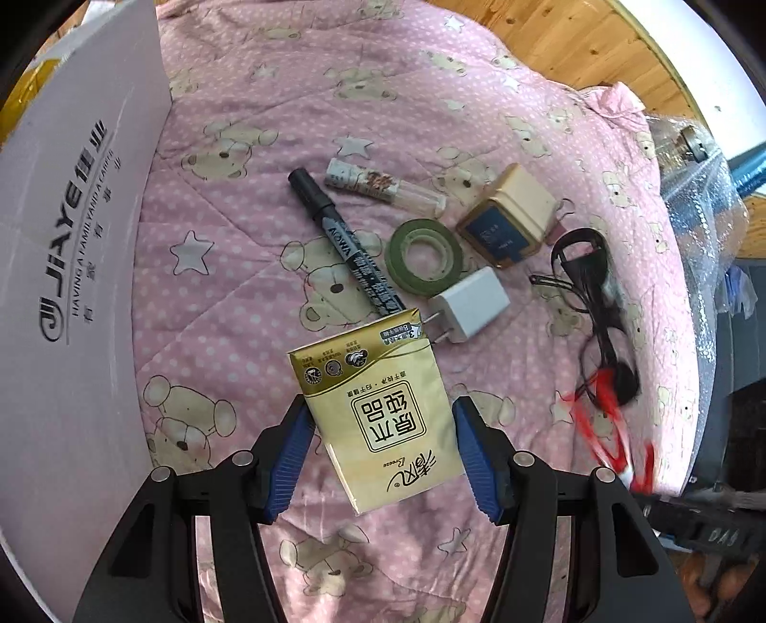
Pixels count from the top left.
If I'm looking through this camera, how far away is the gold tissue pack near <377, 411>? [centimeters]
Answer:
About 10.4 cm
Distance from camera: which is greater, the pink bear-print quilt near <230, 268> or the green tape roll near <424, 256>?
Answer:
The green tape roll
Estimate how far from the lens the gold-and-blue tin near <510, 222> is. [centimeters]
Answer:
About 15.8 cm
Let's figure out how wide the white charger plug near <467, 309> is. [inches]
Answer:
About 1.2 in
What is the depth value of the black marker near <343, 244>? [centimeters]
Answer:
About 15.8 cm
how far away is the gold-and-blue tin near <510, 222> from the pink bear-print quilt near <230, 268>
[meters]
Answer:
About 0.165 m
